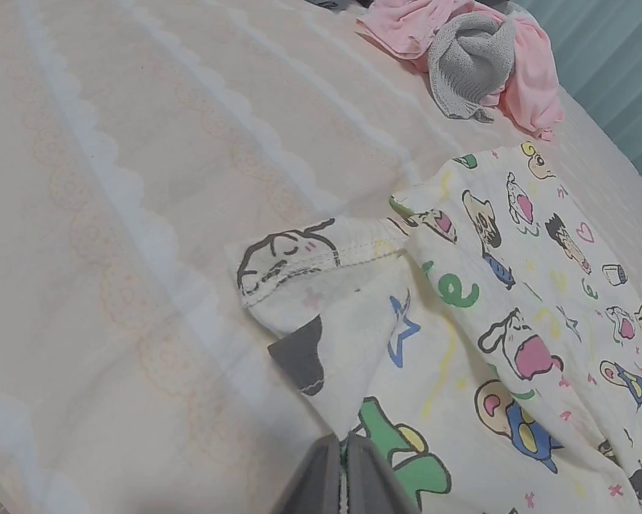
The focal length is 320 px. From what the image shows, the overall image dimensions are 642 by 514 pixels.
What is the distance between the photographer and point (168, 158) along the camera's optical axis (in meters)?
0.139

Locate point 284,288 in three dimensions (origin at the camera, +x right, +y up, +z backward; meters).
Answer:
(-0.012, -0.010, -0.105)

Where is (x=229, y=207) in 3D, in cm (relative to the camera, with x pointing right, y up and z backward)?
(-4.0, 2.1, -13.5)

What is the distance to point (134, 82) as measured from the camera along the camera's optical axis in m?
0.157

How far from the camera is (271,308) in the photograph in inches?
4.18

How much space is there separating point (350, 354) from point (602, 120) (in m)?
1.643

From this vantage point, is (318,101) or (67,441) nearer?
(67,441)

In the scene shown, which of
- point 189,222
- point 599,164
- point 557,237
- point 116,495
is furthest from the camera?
point 599,164

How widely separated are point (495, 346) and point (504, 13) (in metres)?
0.545

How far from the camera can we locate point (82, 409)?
81mm

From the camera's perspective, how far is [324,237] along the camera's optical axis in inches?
4.45

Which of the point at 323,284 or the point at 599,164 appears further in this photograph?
the point at 599,164

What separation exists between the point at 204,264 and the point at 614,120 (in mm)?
1667

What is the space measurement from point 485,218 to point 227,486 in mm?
205

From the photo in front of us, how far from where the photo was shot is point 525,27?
293 millimetres

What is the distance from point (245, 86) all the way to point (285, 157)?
0.066 m

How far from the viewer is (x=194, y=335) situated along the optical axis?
10.5 cm

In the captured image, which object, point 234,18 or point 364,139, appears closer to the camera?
point 364,139

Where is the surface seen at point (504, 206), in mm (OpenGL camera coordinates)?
(138, 40, -217)

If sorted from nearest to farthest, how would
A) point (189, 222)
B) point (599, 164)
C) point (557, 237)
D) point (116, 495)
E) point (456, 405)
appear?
point (116, 495) → point (456, 405) → point (189, 222) → point (557, 237) → point (599, 164)

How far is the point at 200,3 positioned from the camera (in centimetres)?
23.2

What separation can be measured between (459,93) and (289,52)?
193 millimetres

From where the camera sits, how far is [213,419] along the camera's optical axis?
93 mm
